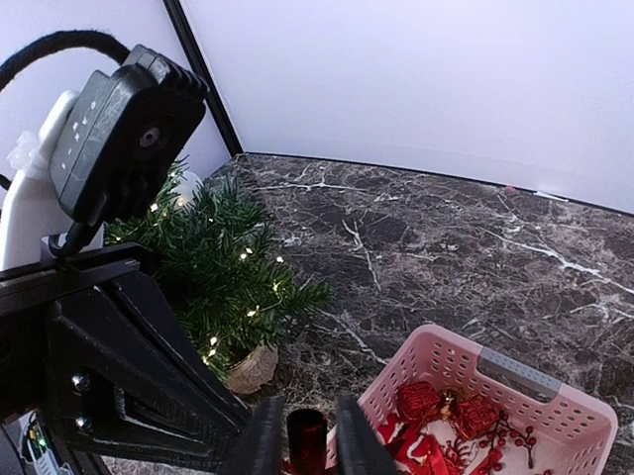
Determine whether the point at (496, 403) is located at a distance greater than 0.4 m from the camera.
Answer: no
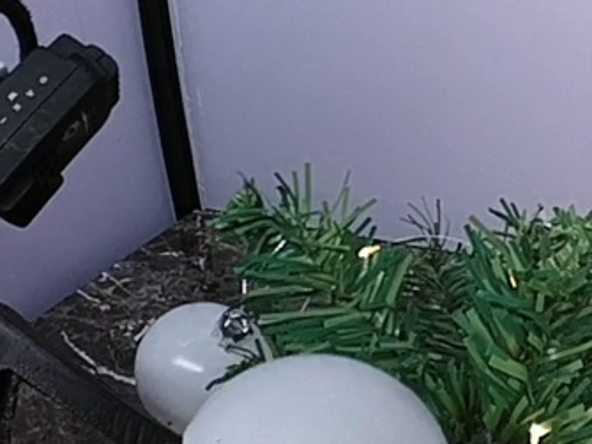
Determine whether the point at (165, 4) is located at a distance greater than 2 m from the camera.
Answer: no
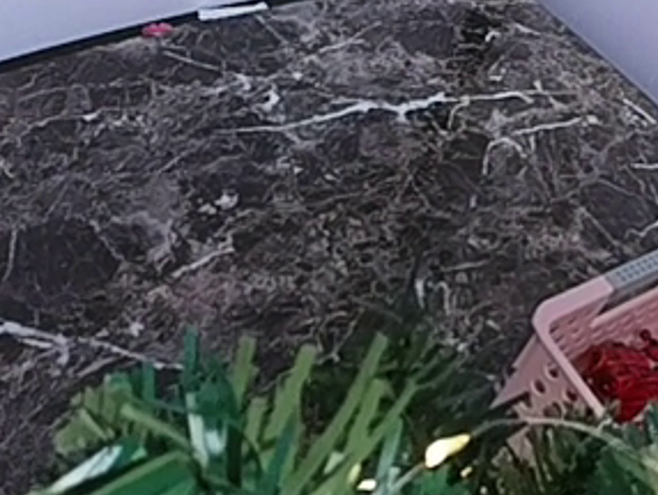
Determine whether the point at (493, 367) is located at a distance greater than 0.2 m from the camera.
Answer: yes
